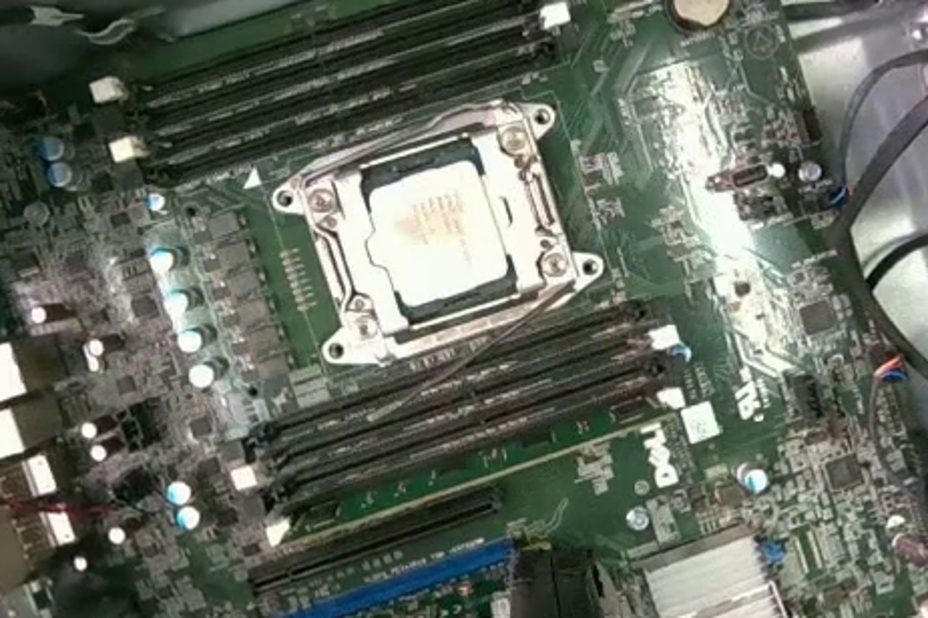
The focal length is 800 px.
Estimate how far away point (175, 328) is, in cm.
27.5
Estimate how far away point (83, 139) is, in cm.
25.5
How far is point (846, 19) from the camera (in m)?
0.28
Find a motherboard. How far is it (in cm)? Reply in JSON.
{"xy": [388, 285], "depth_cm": 25.4}
